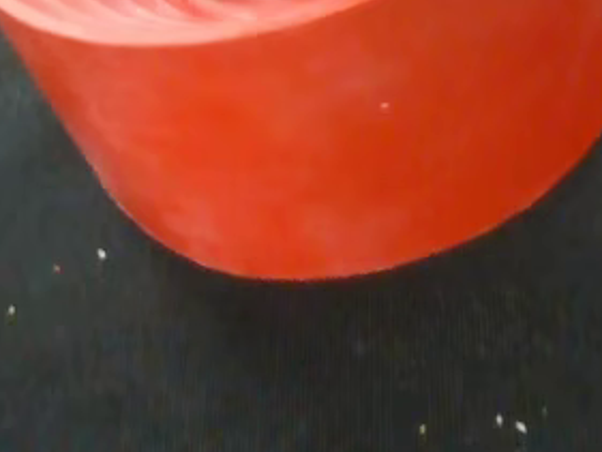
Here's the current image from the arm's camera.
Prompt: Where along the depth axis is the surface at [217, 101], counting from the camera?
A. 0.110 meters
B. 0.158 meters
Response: B

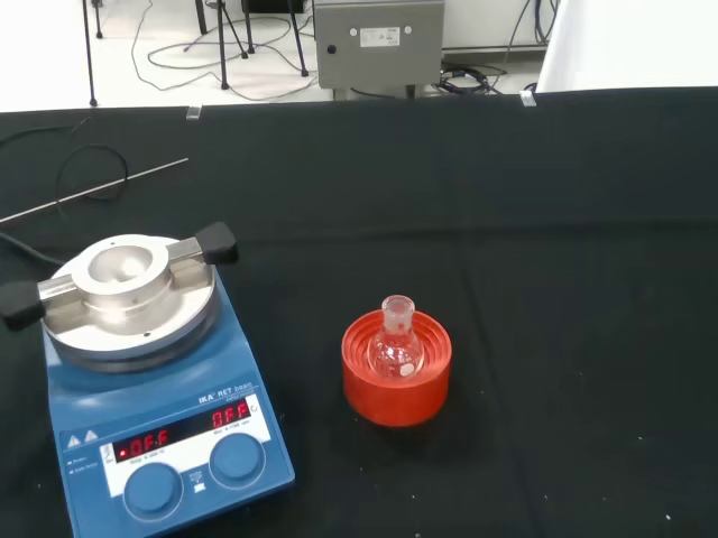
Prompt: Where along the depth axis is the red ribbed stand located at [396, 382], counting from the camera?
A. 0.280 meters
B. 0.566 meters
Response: B

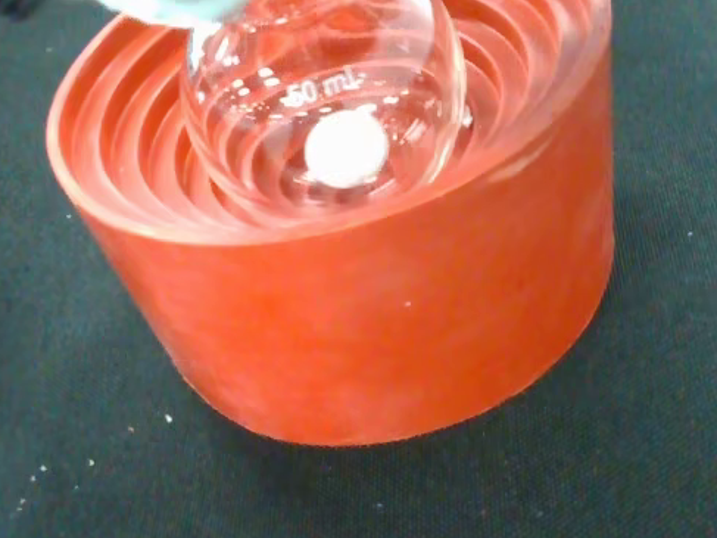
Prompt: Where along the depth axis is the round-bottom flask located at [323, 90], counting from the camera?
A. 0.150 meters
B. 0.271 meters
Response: A

